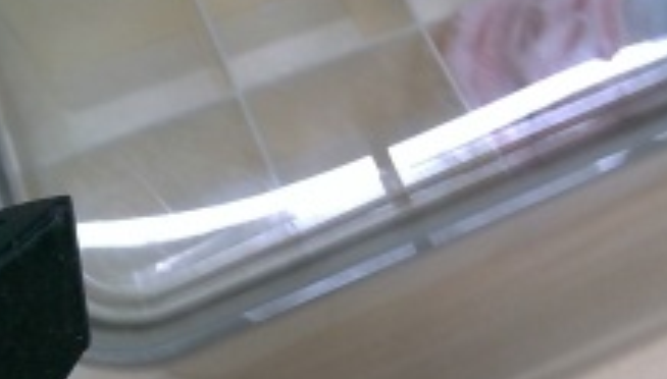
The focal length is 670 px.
**Looking at this photo, would you say the spot at (x=81, y=16) is nearer to the camera than the spot at (x=182, y=346)? Return a boolean.**
False

**Camera distance of the spot at (x=408, y=242)?**
14.1cm.

**depth check: the spot at (x=362, y=359) vs the spot at (x=200, y=96), which is farther**
The spot at (x=200, y=96).

**How far off is the spot at (x=527, y=331) from whoever took this picture?**
21.1cm.

**Is the spot at (x=475, y=41) more than 10cm from where the picture was taken? Return a boolean.**
True

**Determine the distance from the spot at (x=408, y=242) to the spot at (x=527, y=331).**
9.1cm.

**If I drew a straight line from the spot at (x=362, y=359) to the spot at (x=200, y=96), how long would it be?**
11.0cm.

